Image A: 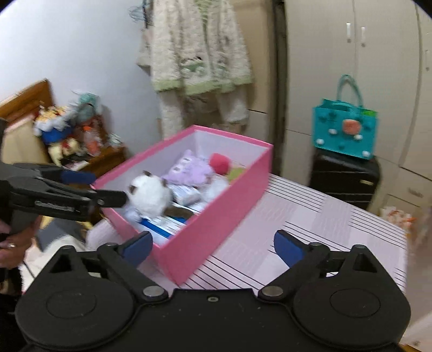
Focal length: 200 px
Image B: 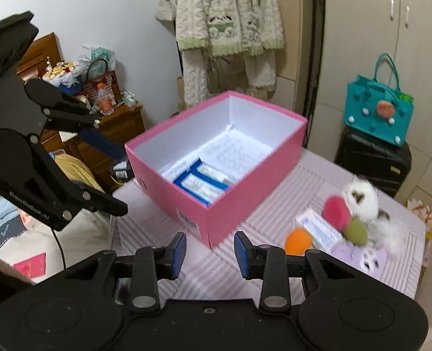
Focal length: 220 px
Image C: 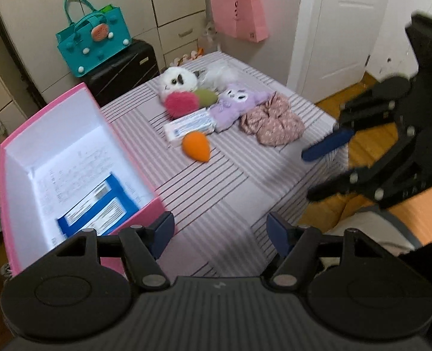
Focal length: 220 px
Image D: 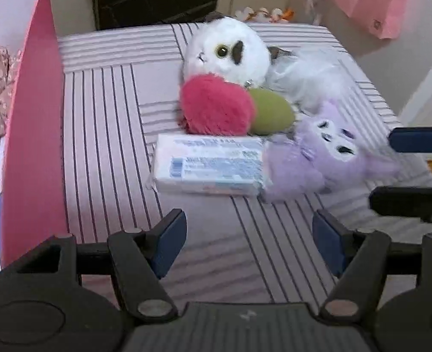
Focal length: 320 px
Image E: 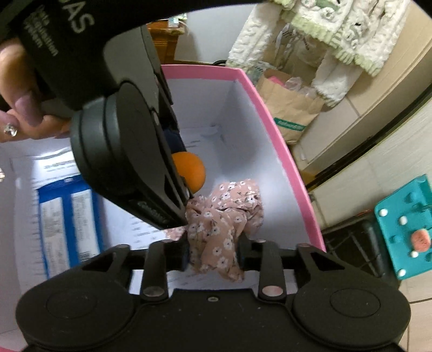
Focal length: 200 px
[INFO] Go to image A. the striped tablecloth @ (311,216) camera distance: 14.2 inches.
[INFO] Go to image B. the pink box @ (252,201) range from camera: 14.1 inches.
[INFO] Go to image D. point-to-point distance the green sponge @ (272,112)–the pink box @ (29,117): 7.2 inches.
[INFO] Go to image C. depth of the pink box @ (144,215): 7.8 inches.
